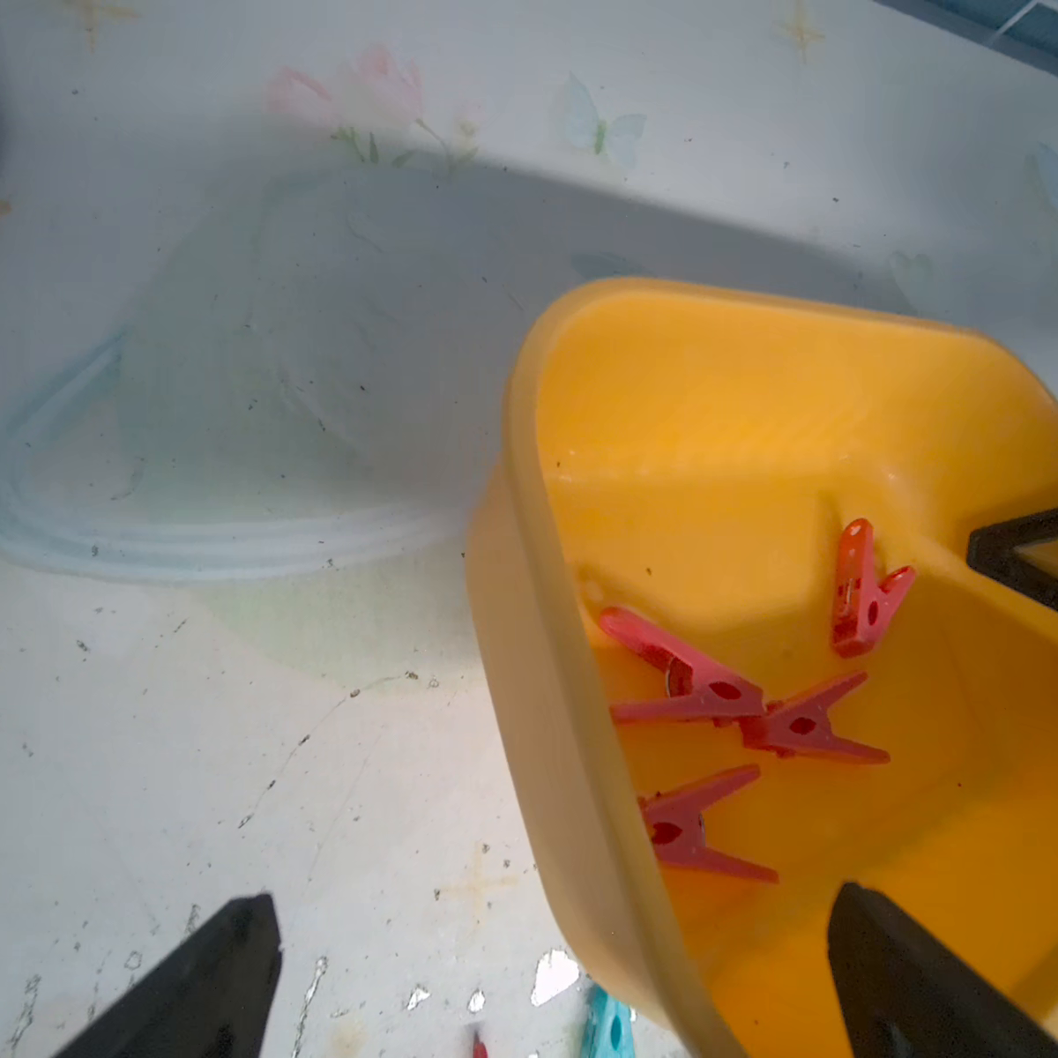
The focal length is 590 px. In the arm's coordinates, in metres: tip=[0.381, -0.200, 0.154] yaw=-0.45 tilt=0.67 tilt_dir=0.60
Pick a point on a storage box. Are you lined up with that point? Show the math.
Storage box: pixel (733, 414)
Where the gripper would land if it went straight down: (415, 742)
Gap right in the picture ≈ 0.087 m
Gap up in the picture ≈ 0.105 m
Picture right, in the arm's axes = (cos(yaw), sin(yaw)) = (cos(-0.45), sin(-0.45)) = (0.900, -0.435)
Picture up, in the arm's axes = (-sin(yaw), cos(yaw)) = (0.435, 0.900)
Move = gap right × picture right + gap up × picture up = 0.087 × (0.900, -0.435) + 0.105 × (0.435, 0.900) = (0.124, 0.057) m
New position = tip + move = (0.381, -0.200) + (0.124, 0.057) = (0.505, -0.143) m
Distance to move = √(0.124² + 0.057²) = 0.136 m
Lined up (within 0.02 m)? 0.136 ≥ 0.02, so no
